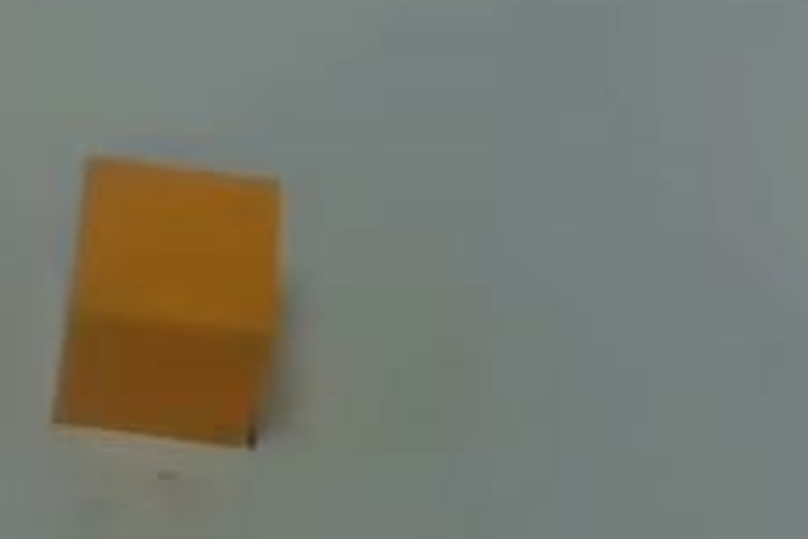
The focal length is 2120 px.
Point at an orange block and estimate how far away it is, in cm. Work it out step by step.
Location: (173, 306)
Edge pixels: (156, 432), (190, 168)
Size in the image = sqrt((190 - 156)^2 + (432 - 168)^2) = 266 px
Physical size: about 5.5 cm
Distance from the camera = focal length * physical size / size in the image = 2120 * 5.5 / 266 = 43.8 cm
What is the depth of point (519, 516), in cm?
45.3
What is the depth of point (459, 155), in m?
0.518
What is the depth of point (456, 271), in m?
0.494
